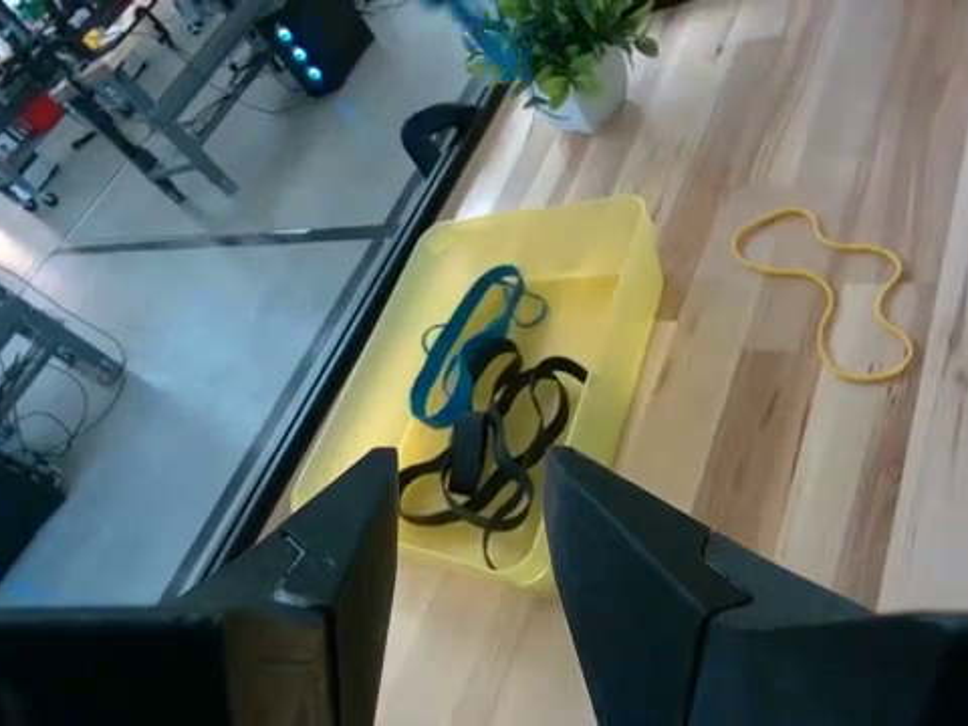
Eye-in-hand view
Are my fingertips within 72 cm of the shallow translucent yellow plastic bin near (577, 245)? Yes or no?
Yes

